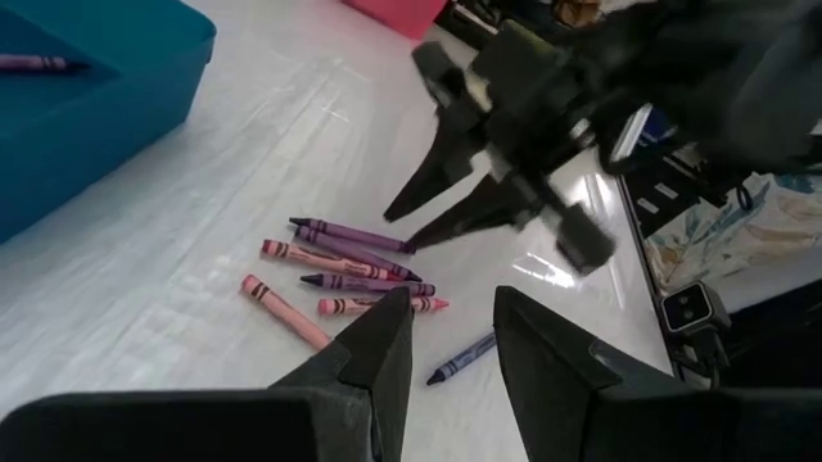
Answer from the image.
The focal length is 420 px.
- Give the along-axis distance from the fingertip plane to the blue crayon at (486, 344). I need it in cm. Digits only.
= 14.4
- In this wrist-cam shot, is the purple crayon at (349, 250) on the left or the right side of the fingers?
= left
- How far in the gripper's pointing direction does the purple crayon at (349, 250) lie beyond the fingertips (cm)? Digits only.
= 15.9
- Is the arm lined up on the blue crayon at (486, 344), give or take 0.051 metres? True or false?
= false
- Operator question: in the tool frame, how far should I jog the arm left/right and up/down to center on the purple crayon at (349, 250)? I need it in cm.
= left 5.3, then down 4.7
